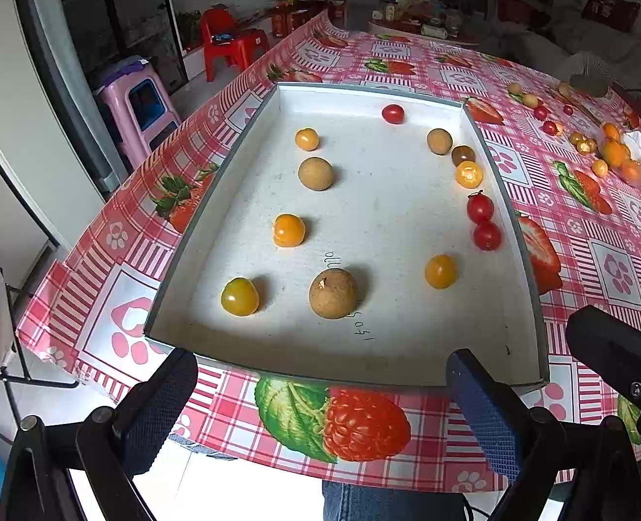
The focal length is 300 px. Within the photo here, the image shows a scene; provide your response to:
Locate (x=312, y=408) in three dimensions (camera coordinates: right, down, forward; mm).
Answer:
(-4, 77, 144)

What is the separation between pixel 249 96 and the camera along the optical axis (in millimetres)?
303

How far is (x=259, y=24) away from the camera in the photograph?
2131 millimetres

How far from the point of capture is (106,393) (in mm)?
141

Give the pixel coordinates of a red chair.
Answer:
(231, 39)

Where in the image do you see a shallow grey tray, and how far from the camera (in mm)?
(182,252), 166 mm

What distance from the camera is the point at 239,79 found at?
0.273 metres

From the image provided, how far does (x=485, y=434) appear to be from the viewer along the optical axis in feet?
0.230

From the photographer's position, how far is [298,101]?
30.3cm

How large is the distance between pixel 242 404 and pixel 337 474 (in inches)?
2.44

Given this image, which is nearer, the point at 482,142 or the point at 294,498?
the point at 482,142

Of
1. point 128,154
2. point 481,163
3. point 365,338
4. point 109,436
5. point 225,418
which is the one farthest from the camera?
point 128,154

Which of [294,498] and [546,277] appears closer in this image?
[546,277]

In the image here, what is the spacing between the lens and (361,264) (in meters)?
0.191

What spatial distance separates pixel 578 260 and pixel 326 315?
0.747 feet

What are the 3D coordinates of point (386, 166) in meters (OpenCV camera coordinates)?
(0.057, -0.081, 0.248)

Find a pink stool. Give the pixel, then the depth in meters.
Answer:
[142, 100], 1.107 meters

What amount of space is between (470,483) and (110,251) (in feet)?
0.839

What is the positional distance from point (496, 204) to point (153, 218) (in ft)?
0.842

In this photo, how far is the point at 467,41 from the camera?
1.354 meters
